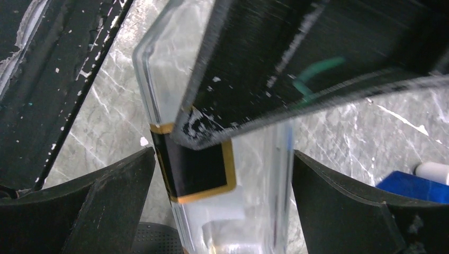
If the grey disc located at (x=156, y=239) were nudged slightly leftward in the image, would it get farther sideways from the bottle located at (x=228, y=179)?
Yes

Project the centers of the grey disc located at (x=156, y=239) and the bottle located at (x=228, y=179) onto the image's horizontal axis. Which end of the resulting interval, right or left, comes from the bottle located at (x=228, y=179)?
Right

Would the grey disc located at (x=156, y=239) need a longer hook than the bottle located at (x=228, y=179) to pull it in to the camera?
Yes

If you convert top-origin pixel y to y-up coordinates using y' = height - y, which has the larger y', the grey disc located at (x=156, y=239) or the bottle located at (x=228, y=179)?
The bottle

